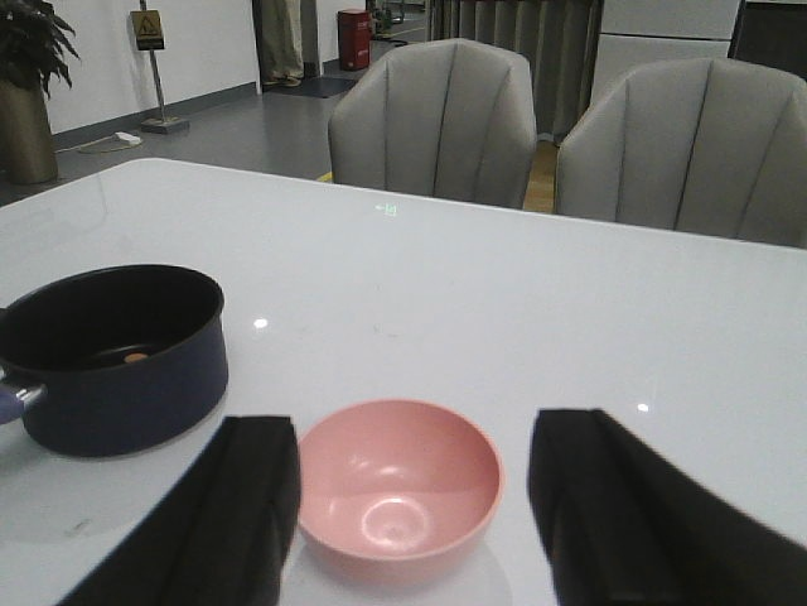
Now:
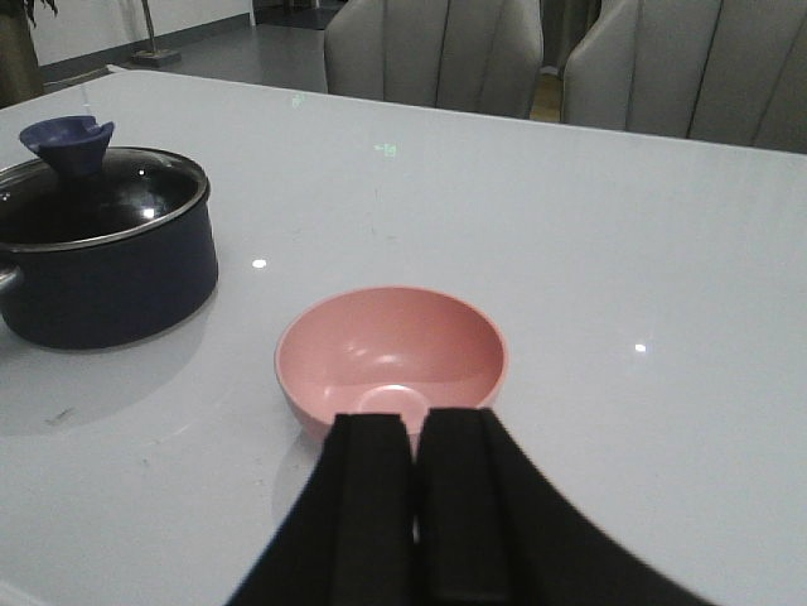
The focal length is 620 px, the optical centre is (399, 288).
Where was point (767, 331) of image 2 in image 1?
[750, 437]
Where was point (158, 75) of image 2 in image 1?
[168, 163]
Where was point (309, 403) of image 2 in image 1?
[315, 520]
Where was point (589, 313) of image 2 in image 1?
hidden
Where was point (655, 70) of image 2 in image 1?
[643, 156]
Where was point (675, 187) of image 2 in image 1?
[662, 282]
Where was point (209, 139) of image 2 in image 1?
[220, 231]
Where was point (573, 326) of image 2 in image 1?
hidden
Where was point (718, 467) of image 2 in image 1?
hidden
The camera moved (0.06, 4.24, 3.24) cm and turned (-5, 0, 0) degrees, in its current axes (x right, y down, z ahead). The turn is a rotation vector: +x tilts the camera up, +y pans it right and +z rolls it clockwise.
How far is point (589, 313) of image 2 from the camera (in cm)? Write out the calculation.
Same point in image 1: hidden, so can't triangulate
Estimated depth: about 49.5 cm
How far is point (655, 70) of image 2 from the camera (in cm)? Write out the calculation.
Same point in image 1: (643, 156)
Lens distortion: small
Without the rotation = (643, 156) rotated by (5, 0, 0) degrees = (649, 98)
Disparity in y = 98 - 70 = 28 px
Pixels from centre = 98 - 288 = -190 px
Depth = (focal length * move down - pixels from centre * move ahead) / disparity = (620 * 4.24 - (-190) * 3.24) / 28 = (2628.8 - (-615.6)) / 28 = 3244.4 / 28 = 115.9 cm
